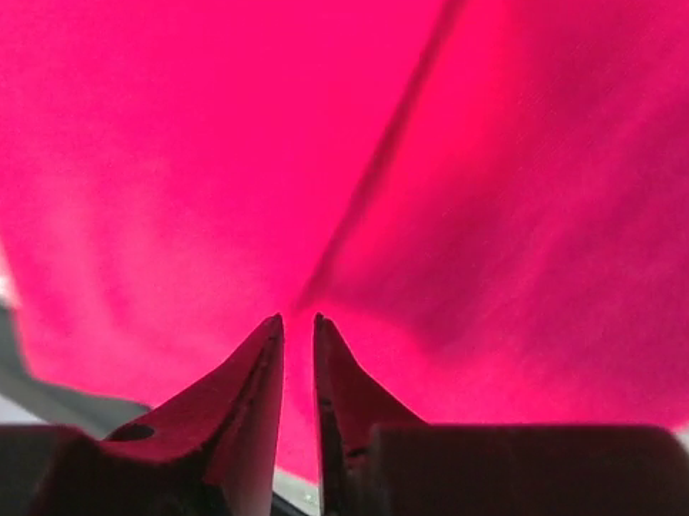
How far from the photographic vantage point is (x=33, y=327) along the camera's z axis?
0.245 meters

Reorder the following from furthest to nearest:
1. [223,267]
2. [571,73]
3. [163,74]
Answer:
[223,267] → [163,74] → [571,73]

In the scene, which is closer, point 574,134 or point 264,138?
point 574,134

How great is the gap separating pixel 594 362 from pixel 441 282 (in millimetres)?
47

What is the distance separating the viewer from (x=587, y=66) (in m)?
0.102

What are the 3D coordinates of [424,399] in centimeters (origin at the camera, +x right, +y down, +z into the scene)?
(2.7, 4.8, 19.1)

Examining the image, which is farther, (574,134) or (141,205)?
(141,205)

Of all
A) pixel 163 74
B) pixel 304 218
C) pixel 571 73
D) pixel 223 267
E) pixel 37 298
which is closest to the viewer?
pixel 571 73

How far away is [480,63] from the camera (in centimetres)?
10.6

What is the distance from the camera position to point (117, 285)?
199mm

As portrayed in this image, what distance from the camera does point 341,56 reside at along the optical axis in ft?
0.368

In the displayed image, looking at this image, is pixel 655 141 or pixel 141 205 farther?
pixel 141 205

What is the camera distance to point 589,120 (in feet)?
0.360

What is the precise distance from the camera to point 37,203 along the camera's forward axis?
0.176 metres

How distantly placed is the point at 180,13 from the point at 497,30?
64mm

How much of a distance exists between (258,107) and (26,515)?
0.109 metres

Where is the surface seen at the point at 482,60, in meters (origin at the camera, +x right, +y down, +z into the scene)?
(0.026, -0.037, 0.106)

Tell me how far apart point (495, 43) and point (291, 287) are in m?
0.096

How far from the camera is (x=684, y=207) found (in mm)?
116

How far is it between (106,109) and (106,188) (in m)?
0.031

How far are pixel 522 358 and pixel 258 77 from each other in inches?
4.18

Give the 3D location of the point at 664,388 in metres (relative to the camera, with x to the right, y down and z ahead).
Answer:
(0.086, 0.035, 0.154)

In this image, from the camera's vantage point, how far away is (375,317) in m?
0.176
